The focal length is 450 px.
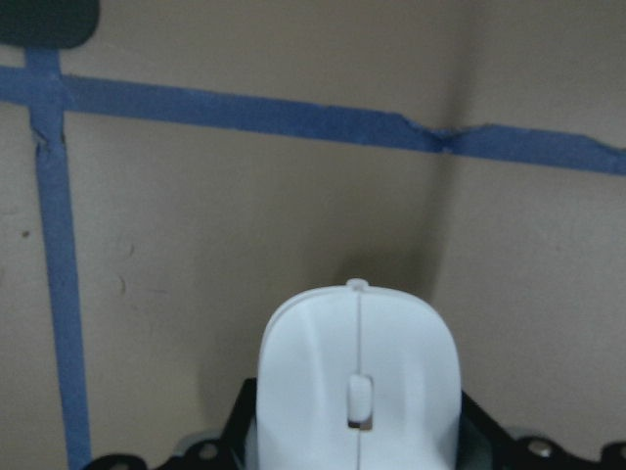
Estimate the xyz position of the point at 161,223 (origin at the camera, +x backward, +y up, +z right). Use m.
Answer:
(-0.143, 0.003, -0.050)

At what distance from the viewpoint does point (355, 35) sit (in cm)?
12.3

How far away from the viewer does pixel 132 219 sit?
0.470 ft

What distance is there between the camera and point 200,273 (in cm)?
14.9

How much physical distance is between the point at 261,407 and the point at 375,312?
0.042 metres

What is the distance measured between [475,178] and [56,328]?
150mm

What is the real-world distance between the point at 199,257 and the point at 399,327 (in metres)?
0.068

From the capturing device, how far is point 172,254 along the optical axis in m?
0.147

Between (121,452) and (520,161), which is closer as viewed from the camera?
(520,161)

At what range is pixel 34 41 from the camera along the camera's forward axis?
0.125 metres

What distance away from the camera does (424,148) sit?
0.436ft

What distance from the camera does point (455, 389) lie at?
12.7 cm

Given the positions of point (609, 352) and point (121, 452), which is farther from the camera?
point (121, 452)

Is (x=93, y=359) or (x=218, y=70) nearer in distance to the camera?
(x=218, y=70)

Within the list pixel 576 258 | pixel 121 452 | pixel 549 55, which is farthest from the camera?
pixel 121 452

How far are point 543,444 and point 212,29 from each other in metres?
0.136

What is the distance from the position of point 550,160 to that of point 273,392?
4.13 inches

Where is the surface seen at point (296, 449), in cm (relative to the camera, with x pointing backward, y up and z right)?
(-12.8, -6.2, -0.6)

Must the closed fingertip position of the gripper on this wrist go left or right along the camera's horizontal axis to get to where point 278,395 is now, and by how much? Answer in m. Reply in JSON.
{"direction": "left", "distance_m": 0.022}

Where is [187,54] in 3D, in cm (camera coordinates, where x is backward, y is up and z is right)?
(-12.5, 4.9, -3.7)

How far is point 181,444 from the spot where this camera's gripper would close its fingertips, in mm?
66

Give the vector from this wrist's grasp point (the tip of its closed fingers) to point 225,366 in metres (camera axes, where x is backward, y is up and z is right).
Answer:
(-0.003, 0.012, -0.044)

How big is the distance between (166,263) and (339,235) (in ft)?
0.189

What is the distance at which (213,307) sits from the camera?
0.154 meters

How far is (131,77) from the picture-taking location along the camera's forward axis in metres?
0.128

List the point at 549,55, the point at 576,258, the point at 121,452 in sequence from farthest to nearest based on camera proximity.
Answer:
the point at 121,452 → the point at 576,258 → the point at 549,55

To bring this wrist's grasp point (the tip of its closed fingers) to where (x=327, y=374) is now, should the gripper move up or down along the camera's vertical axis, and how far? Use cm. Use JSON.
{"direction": "up", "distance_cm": 2.0}
